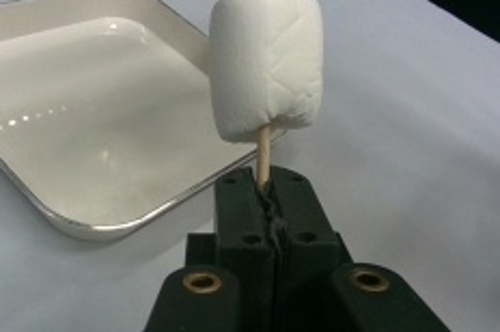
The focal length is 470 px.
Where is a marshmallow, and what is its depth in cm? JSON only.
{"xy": [268, 63], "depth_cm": 9.9}
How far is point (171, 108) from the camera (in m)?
0.26
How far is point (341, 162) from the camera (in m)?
0.27
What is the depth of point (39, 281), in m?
0.17
